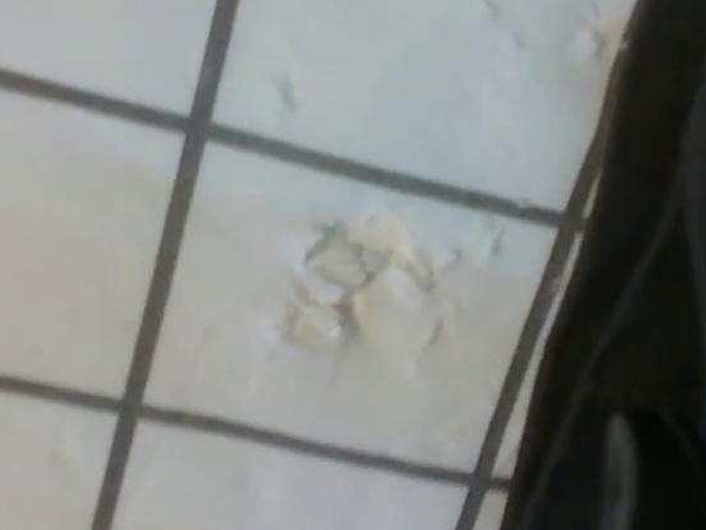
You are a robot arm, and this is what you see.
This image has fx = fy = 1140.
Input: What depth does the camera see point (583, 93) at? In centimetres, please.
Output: 14.0 centimetres
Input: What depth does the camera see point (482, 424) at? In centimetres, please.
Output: 15.5 centimetres
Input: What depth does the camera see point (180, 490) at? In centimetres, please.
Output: 15.7 centimetres
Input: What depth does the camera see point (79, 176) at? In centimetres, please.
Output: 14.1 centimetres
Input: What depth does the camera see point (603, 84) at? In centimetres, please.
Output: 14.0 centimetres
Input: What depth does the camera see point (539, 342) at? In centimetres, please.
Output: 15.2 centimetres
